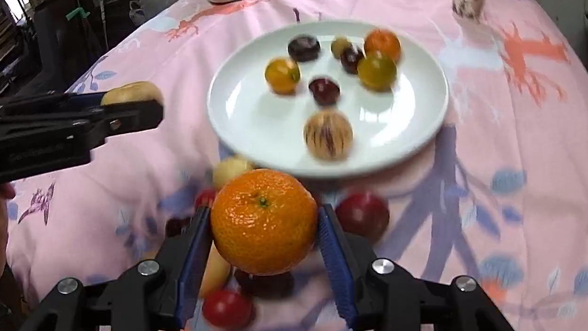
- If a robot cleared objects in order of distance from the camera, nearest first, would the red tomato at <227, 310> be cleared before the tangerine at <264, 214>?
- No.
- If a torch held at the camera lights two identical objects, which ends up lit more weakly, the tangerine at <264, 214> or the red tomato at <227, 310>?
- The red tomato.
